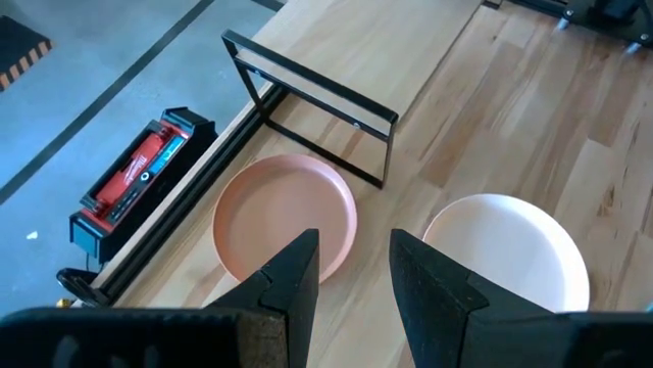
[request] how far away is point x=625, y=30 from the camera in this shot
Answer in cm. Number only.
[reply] 50.2
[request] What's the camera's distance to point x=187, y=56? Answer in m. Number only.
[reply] 1.740
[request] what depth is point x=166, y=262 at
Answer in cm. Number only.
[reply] 43.1
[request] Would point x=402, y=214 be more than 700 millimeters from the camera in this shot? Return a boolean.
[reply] False
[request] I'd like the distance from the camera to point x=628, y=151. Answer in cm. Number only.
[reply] 44.7
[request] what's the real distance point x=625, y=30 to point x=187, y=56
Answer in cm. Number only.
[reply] 178.6
